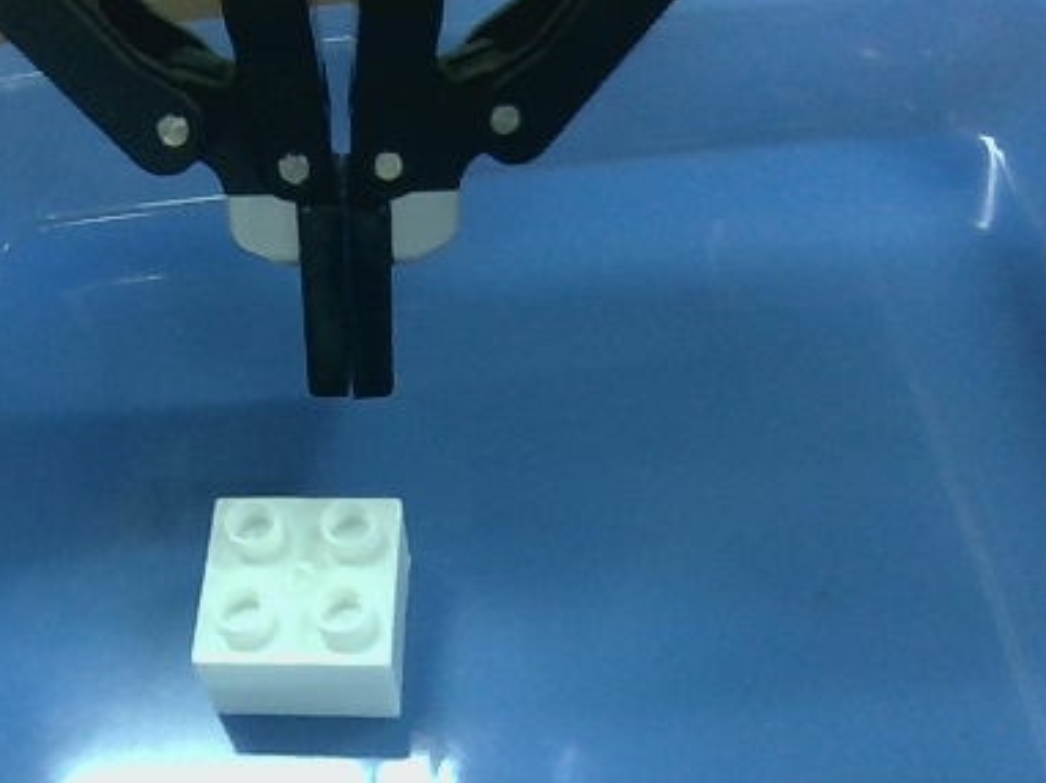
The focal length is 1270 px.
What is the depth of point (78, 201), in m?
0.282
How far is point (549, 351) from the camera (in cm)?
25.2
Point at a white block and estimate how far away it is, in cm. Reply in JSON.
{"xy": [302, 617], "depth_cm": 20.2}
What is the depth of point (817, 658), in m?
0.212
